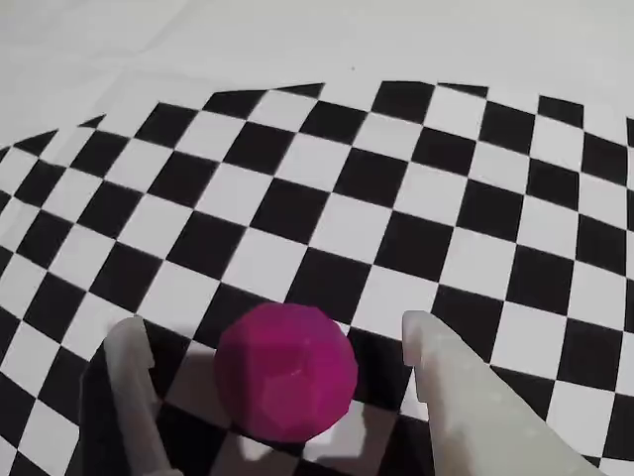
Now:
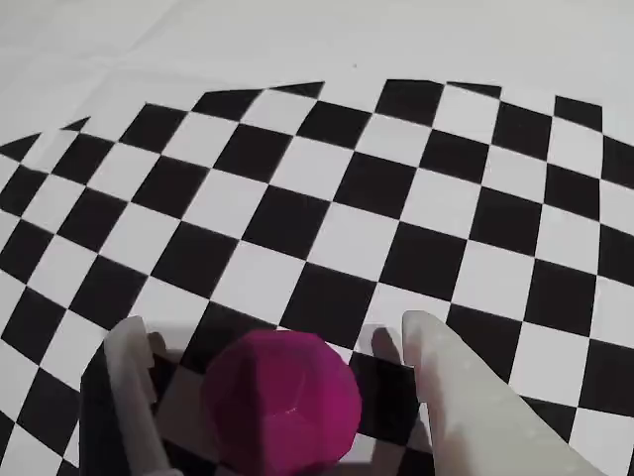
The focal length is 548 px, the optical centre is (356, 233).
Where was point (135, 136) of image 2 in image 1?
[149, 132]
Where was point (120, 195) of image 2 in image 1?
[136, 187]
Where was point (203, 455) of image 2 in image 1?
[214, 422]
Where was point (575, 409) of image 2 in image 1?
[553, 381]
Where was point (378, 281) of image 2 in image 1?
[373, 263]
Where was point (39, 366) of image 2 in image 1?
[60, 344]
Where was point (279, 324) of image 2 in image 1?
[284, 302]
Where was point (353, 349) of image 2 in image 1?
[350, 324]
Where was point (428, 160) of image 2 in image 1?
[419, 154]
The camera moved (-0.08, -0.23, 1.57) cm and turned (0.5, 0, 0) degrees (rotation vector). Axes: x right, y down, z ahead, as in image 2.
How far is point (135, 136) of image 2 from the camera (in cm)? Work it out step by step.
Same point in image 1: (149, 132)
Lens distortion: too large to triangulate
Estimated depth ≈ 17.2 cm
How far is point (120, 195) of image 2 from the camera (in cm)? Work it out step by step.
Same point in image 1: (136, 187)
Lens distortion: too large to triangulate
Estimated depth ≈ 15.8 cm
